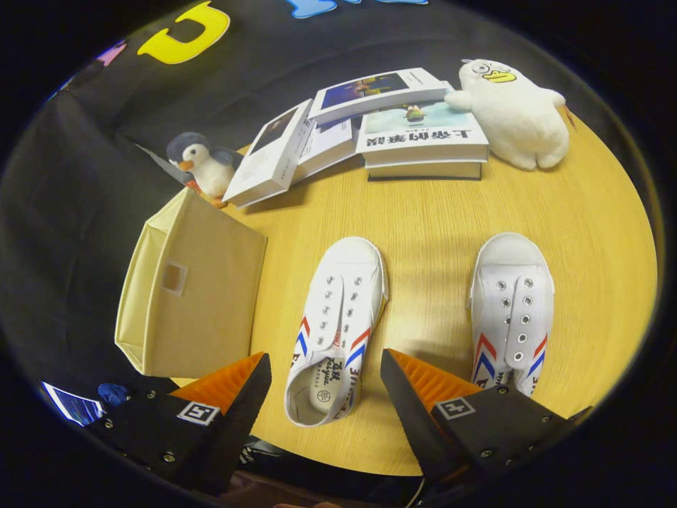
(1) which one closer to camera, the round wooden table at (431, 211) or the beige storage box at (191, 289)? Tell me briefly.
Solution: The closer one is the beige storage box.
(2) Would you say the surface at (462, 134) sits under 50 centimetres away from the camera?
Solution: Yes
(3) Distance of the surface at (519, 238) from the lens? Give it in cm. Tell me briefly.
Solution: I'd say 17.6 centimetres.
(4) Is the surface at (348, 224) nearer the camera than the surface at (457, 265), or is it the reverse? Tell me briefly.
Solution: The surface at (457, 265) is the nearer one.
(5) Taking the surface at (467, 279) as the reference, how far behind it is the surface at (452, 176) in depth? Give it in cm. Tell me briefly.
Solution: by 5.6 centimetres
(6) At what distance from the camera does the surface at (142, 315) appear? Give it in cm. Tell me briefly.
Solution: 29.3 centimetres, roughly.
